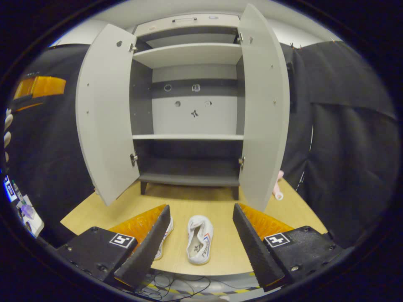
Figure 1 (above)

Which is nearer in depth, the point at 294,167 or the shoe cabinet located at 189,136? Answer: the shoe cabinet located at 189,136
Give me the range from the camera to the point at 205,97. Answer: about 70.8 cm
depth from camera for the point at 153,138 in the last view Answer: about 52.2 cm
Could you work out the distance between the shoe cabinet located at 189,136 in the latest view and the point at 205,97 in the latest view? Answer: about 35.7 cm
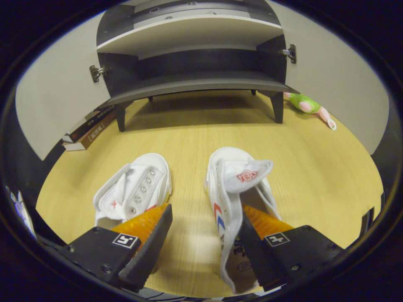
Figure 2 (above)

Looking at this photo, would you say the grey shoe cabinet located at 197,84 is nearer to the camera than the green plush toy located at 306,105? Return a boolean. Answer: true
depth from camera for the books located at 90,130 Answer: about 33.1 cm
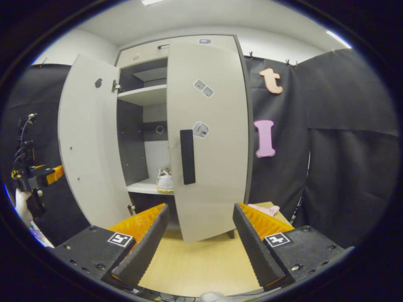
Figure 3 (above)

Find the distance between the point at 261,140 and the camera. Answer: about 98.6 cm
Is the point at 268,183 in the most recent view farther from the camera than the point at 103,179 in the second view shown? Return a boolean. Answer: true
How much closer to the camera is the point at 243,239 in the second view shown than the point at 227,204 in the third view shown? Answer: 35.5 cm
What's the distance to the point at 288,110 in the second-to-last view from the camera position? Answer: about 37.5 cm
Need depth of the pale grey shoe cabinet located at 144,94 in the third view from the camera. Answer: about 48.3 cm
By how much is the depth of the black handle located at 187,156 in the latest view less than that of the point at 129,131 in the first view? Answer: 15.2 cm
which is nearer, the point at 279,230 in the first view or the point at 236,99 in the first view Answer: the point at 279,230 in the first view
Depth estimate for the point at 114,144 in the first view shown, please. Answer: about 40.3 cm
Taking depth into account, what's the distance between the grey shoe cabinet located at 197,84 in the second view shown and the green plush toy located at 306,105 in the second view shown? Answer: about 32.9 cm
